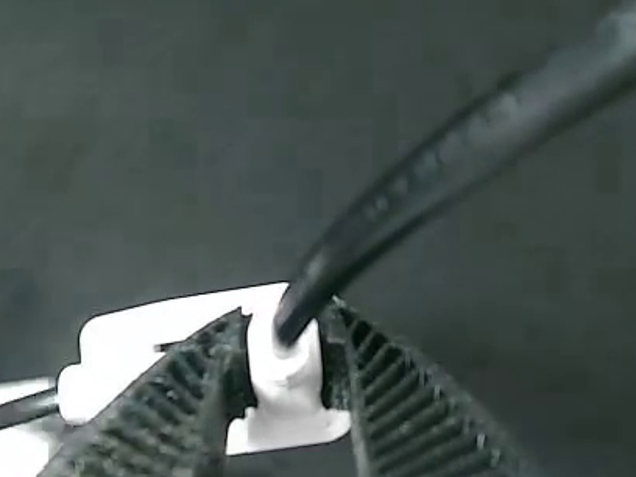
Question: Depth-wise, pixel 30,432 or the connector located at 272,374: which comes first? Reply in plain English.
Answer: I'd say the connector located at 272,374.

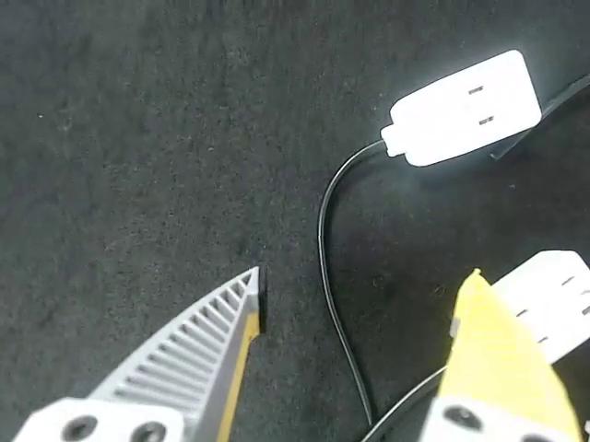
Question: Depth-wise, pixel 312,388 or pixel 127,416: which comes first? Reply in plain English.
Answer: I'd say pixel 127,416.

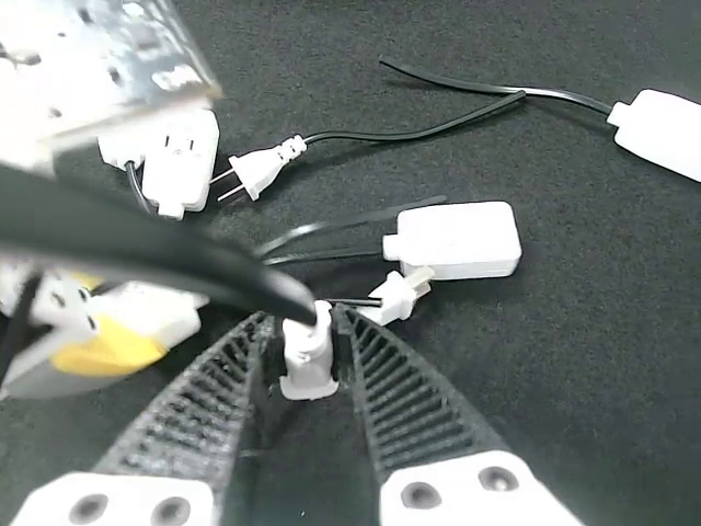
Question: Depth-wise, pixel 471,109 or the small white two-prong plug located at 308,367: which comes first? Reply in plain English.
Answer: I'd say the small white two-prong plug located at 308,367.

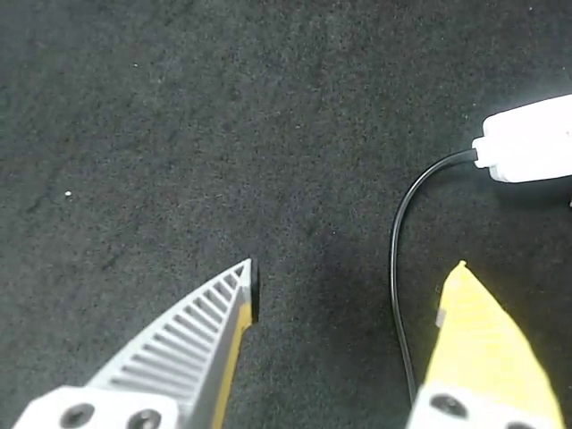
Question: Depth-wise, the lone connector located at 532,138 or pixel 537,33: which comes first? Reply in plain English.
Answer: I'd say the lone connector located at 532,138.

